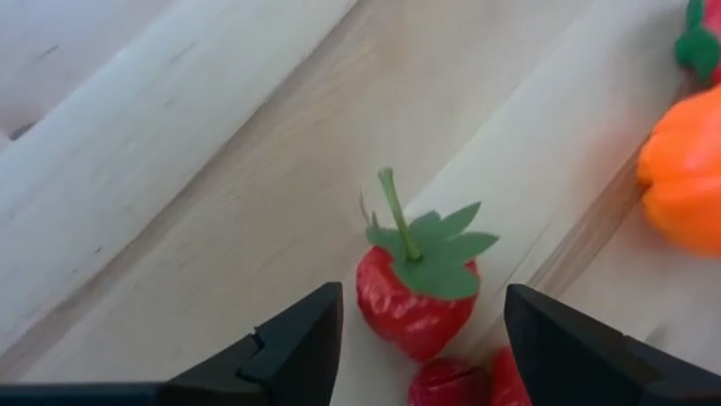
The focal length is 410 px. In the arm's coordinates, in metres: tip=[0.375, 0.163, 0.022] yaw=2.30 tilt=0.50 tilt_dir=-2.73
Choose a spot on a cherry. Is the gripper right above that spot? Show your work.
Cherry: at (442, 400)
Going straight down, the gripper lands at: (426, 300)
Offset right in the image ≈ 0.004 m
Offset up in the image ≈ -0.026 m
Image right, in the arm's axes = (cos(yaw), sin(yaw)) = (cos(2.30), sin(2.30)) = (-0.666, 0.746)
Image up, in the arm's axes = (-sin(yaw), cos(yaw)) = (-0.746, -0.666)
Move = offset right × image right + offset up × image up = 0.004 × (-0.666, 0.746) + (-0.026) × (-0.746, -0.666) = (0.017, 0.020) m
New position = tip + move = (0.375, 0.163) + (0.017, 0.020) = (0.392, 0.183) m
Length of the move = √(0.017² + 0.020²) = 0.026 m
Lined up (within 0.02 m)? 0.026 ≥ 0.02, so no
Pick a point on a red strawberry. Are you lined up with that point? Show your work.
Red strawberry: at (416, 298)
Going straight down, the gripper lands at: (426, 300)
Offset right in the image ≈ -0.005 m
Offset up in the image ≈ 0.000 m
Image right, in the arm's axes = (cos(yaw), sin(yaw)) = (cos(2.30), sin(2.30)) = (-0.666, 0.746)
Image up, in the arm's axes = (-sin(yaw), cos(yaw)) = (-0.746, -0.666)
Move = offset right × image right + offset up × image up = -0.005 × (-0.666, 0.746) + 0.000 × (-0.746, -0.666) = (0.003, -0.004) m
New position = tip + move = (0.375, 0.163) + (0.003, -0.004) = (0.378, 0.159) m
Length of the move = √(0.003² + (-0.004)²) = 0.005 m
Lined up (within 0.02 m)? 0.005 < 0.02, so yes
